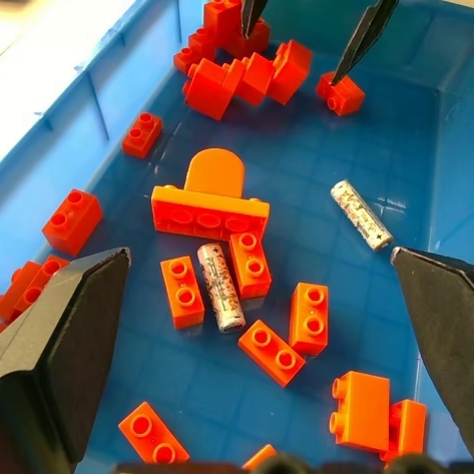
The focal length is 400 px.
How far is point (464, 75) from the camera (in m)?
0.27
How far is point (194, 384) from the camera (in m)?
0.18
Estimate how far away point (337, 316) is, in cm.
20.3
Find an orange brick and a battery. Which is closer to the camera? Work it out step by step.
Orange brick: at (155, 445), depth ≈ 15.7 cm
Battery: at (220, 288), depth ≈ 19.2 cm
Depths: 15.7 < 19.2
Closer: orange brick
